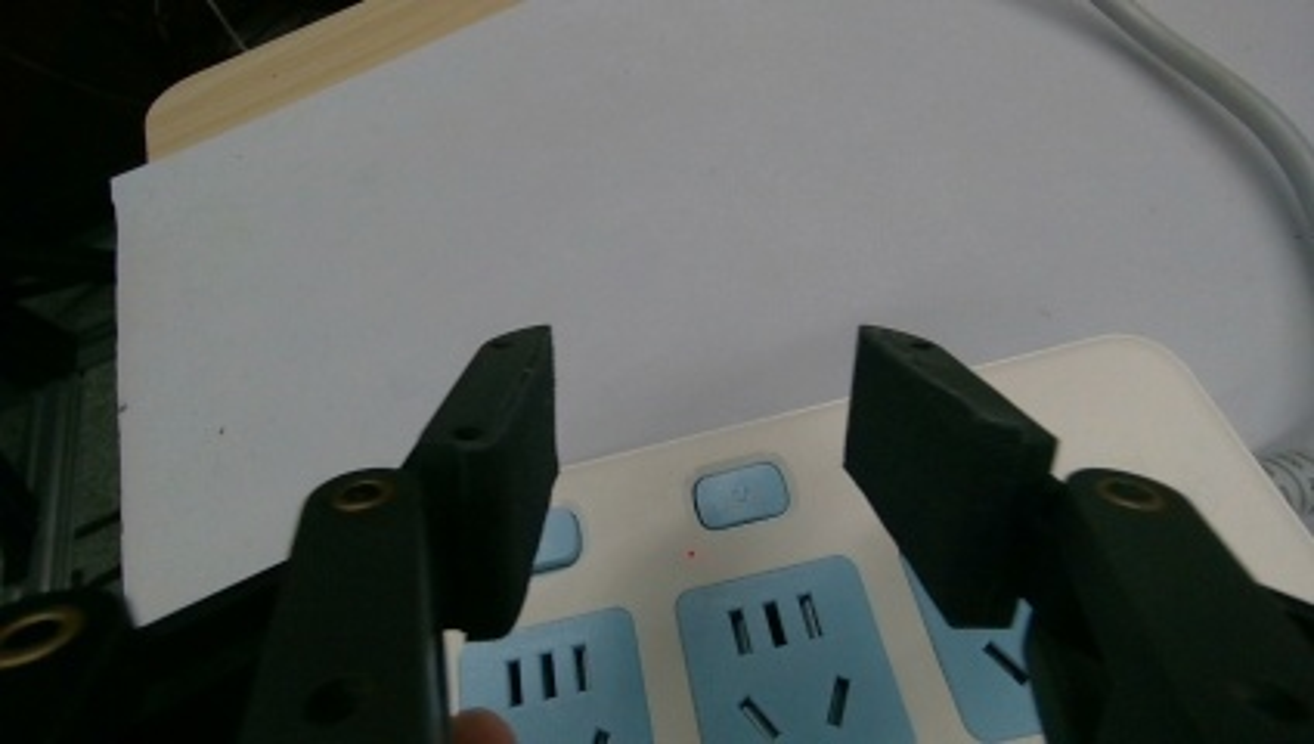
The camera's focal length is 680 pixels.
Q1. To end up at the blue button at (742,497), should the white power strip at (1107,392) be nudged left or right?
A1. Left

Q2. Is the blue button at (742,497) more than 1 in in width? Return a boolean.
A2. False

